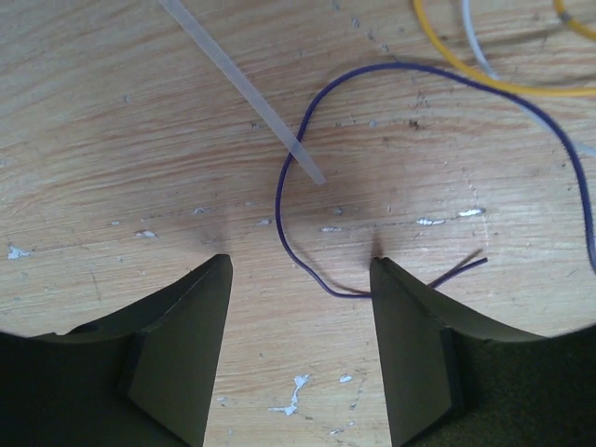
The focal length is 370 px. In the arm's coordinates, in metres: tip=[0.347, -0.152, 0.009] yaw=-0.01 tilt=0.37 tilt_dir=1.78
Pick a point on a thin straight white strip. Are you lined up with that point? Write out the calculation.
Thin straight white strip: pixel (272, 120)
Spot straight below the gripper: (284, 259)
Error right in the image ≈ -0.003 m
Error up in the image ≈ 0.058 m
Image right, in the arm's axes = (cos(yaw), sin(yaw)) = (cos(-0.01), sin(-0.01)) = (1.000, -0.010)
Image up, in the arm's axes = (-sin(yaw), cos(yaw)) = (0.010, 1.000)
Move = error right * image right + error up * image up = -0.003 * (1.000, -0.010) + 0.058 * (0.010, 1.000) = (-0.002, 0.058) m
Target = tip + move = (0.347, -0.152) + (-0.002, 0.058) = (0.345, -0.094) m
Length of the move = sqrt((-0.002)^2 + 0.058^2) = 0.058 m
Lined up (within 0.02 m)? 0.058 >= 0.02, so no
